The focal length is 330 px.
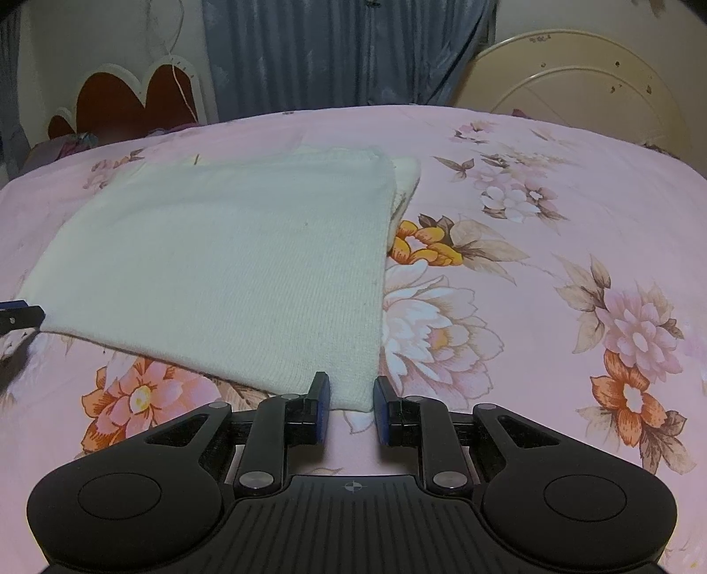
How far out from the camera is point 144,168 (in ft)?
1.231

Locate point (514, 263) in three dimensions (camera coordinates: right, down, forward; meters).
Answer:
(0.112, -0.028, 0.209)

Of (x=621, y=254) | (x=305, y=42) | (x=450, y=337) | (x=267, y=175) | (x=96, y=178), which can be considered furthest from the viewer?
(x=305, y=42)

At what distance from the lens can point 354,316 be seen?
174 millimetres

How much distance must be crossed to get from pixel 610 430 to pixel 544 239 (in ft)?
0.539

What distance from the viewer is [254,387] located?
6.13 inches

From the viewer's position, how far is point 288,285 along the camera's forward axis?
189mm

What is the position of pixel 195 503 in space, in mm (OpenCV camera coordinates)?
(-29, 36, 46)

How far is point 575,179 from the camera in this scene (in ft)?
1.026

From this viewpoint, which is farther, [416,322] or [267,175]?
[267,175]

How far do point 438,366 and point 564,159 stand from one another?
1.299ft

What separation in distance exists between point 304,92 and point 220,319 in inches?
59.95

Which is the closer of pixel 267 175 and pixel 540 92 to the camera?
pixel 267 175

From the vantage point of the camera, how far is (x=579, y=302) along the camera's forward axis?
0.575 ft

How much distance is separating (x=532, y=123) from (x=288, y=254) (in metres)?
0.523

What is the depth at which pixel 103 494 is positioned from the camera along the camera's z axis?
0.041m

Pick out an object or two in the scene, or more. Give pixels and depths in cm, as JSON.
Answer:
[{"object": "blue curtain", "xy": [345, 53], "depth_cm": 115.8}, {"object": "garment", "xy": [220, 264], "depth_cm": 20.5}]

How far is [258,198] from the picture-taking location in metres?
0.256
